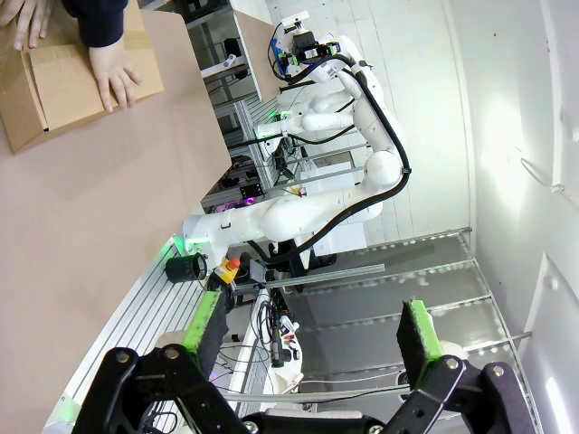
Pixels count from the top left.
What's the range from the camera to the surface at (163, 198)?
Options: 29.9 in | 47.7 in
29.9 in
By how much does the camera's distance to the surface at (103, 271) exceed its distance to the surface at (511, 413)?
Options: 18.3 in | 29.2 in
18.3 in
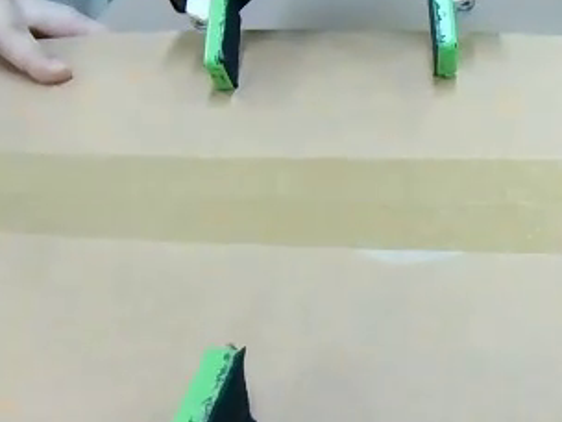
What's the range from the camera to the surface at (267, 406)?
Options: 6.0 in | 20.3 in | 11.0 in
6.0 in
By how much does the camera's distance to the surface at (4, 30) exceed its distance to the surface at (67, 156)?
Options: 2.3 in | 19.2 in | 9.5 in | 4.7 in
2.3 in
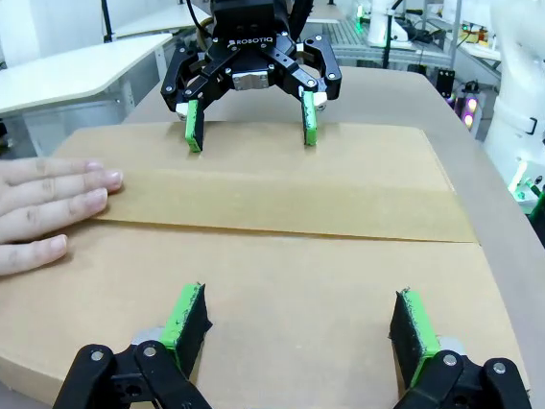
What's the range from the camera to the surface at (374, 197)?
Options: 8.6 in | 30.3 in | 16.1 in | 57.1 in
8.6 in
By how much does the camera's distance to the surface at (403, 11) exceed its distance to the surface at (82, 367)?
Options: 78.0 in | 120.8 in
78.0 in
